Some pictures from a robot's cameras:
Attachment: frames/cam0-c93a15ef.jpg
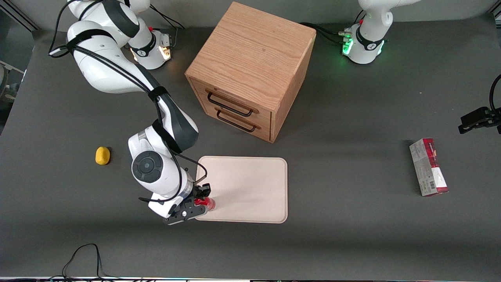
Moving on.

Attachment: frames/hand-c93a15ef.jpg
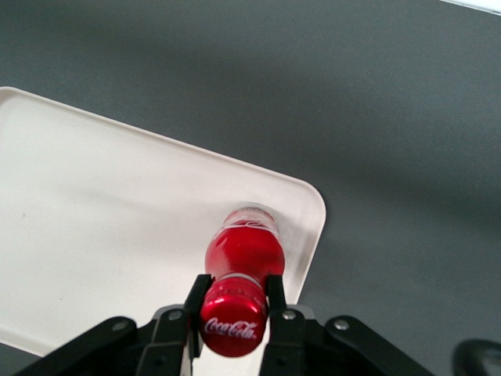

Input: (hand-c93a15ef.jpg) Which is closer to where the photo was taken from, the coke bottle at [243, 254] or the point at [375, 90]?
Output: the coke bottle at [243, 254]
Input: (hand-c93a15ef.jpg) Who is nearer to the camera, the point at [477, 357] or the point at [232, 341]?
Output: the point at [232, 341]
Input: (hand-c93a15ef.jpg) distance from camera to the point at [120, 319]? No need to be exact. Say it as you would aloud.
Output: one hundred nine millimetres
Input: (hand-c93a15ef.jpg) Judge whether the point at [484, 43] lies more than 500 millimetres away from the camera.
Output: no
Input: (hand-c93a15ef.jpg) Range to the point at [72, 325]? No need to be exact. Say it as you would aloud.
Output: three hundred thirty millimetres
